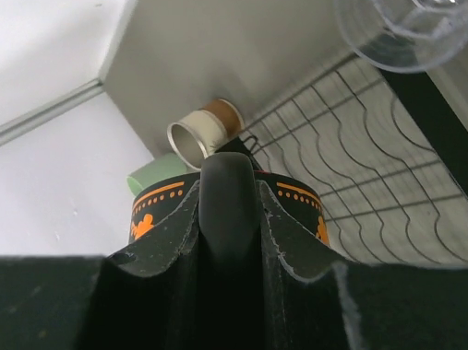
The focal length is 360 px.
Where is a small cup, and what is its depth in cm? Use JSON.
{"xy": [210, 126], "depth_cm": 48.5}
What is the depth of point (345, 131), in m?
0.39
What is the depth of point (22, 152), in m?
0.76
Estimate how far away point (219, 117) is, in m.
0.50
